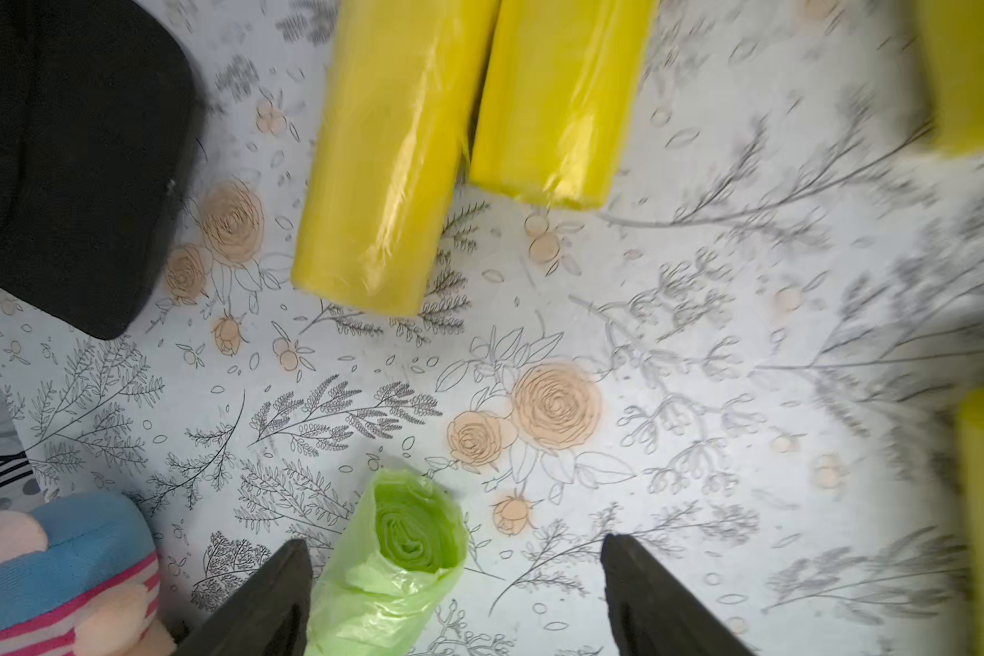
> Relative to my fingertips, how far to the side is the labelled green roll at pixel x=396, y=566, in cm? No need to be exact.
Left 2 centimeters
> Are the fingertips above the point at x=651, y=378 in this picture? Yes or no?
No
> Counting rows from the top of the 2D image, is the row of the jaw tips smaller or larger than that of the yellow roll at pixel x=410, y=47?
Larger
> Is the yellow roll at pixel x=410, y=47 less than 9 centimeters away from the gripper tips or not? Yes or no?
No
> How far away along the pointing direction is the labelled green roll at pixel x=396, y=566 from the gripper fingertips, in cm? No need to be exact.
3 centimeters
